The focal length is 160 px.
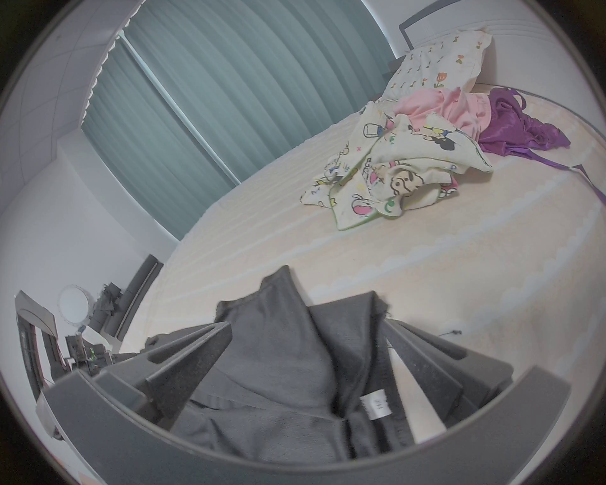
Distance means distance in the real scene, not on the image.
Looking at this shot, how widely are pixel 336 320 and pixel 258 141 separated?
1555mm

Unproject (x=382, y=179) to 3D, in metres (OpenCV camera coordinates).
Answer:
(0.100, -0.079, 0.186)

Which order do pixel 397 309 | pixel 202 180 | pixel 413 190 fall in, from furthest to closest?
pixel 202 180, pixel 413 190, pixel 397 309

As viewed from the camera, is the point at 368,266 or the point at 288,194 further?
the point at 288,194

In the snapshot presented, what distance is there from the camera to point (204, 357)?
0.060 metres

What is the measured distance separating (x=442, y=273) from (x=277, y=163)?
989 mm

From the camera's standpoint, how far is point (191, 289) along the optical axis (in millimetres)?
388

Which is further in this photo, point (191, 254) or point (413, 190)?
point (191, 254)

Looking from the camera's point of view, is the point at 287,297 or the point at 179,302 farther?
the point at 179,302

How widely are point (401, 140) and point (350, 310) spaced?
0.199 meters

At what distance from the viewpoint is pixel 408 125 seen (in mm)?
186

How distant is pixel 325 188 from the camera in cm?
29.4

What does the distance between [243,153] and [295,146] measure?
0.492 m

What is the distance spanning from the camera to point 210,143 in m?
1.278

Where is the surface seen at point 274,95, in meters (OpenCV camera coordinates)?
(-0.224, -1.176, 1.025)

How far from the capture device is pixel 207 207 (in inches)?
69.60

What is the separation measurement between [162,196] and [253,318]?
230.0cm

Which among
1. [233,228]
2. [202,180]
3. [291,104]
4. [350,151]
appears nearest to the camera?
[350,151]

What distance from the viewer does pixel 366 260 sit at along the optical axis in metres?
0.174

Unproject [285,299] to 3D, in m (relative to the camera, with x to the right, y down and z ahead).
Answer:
(-0.021, 0.070, 0.195)

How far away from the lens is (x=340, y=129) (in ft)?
2.325

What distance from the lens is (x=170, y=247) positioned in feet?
6.758

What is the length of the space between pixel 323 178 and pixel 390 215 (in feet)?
0.591
